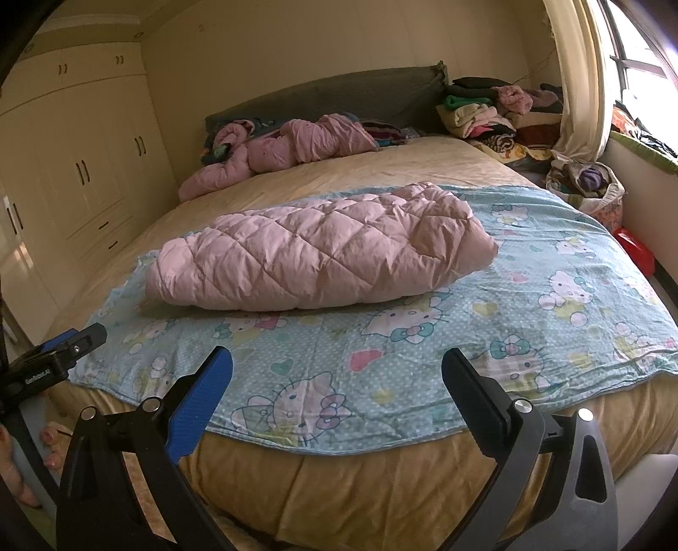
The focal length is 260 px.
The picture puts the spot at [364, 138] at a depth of 128.8 cm.
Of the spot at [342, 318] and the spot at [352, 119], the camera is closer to the spot at [342, 318].
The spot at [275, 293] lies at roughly 36.2 cm from the camera.
